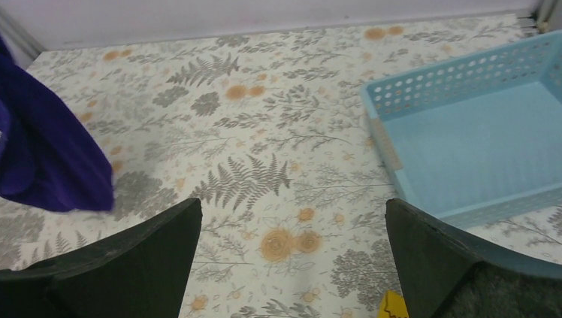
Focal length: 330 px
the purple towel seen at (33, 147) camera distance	0.372 m.
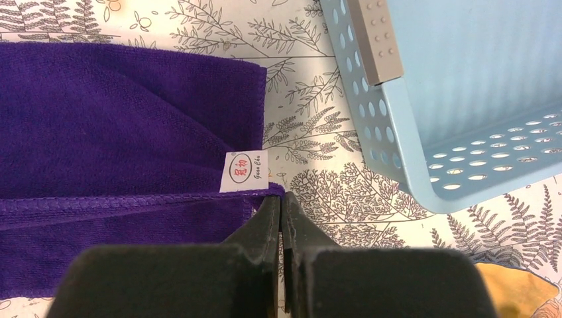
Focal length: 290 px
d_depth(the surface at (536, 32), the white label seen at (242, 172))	0.070 m.
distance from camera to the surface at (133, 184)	0.173 m.
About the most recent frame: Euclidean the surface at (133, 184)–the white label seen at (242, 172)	0.077 m.
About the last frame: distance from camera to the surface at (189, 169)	0.177 m.
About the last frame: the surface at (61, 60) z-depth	0.167 m.
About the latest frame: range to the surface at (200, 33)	0.184 m.
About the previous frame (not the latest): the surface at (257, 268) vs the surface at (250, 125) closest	The surface at (257, 268).
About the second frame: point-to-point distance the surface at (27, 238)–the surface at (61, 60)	0.112 m.
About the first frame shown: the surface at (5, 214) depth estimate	0.561 m.
